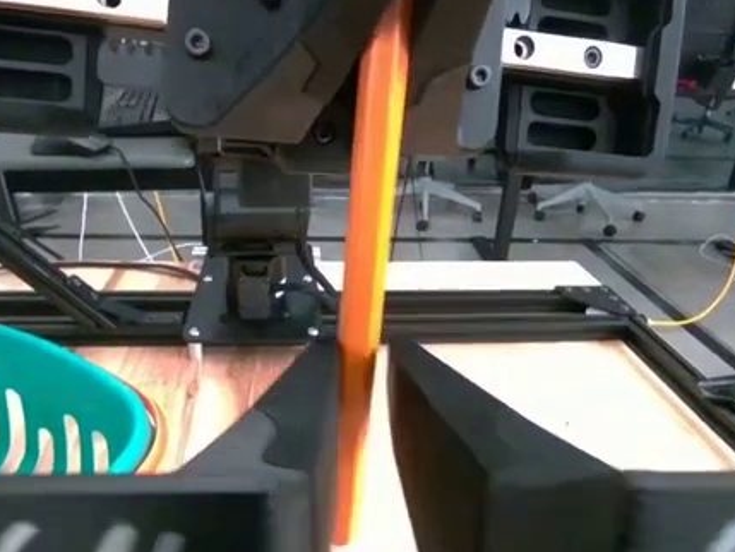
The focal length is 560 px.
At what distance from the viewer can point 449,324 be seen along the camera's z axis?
1.808 feet

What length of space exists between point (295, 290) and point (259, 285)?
0.04 metres

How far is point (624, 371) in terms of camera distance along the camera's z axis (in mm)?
519

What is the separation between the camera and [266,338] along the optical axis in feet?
1.61

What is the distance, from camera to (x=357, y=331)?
3.94 inches

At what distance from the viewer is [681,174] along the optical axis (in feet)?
11.55

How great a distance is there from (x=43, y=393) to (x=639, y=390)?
465 mm

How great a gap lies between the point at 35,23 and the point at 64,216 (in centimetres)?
295.9

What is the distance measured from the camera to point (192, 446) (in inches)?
15.34

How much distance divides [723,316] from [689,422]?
2255mm

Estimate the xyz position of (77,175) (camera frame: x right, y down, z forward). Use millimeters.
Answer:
(-441, -152, 799)

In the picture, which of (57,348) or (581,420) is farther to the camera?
(581,420)

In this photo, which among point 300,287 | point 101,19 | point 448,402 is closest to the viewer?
point 448,402

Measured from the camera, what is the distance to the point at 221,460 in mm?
59

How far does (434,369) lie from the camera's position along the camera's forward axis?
91 millimetres

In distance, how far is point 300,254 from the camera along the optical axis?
522 mm

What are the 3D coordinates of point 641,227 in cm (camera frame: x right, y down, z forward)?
(153.8, -27.9, 326.9)

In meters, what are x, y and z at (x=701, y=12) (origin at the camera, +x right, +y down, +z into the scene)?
(1.055, -0.837, 1.832)

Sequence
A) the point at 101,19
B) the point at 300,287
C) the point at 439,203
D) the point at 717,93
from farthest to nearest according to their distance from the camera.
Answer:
the point at 439,203 > the point at 717,93 > the point at 300,287 > the point at 101,19

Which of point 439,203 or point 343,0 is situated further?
point 439,203

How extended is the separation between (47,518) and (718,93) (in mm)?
2357

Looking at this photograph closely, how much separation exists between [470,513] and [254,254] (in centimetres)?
44.4
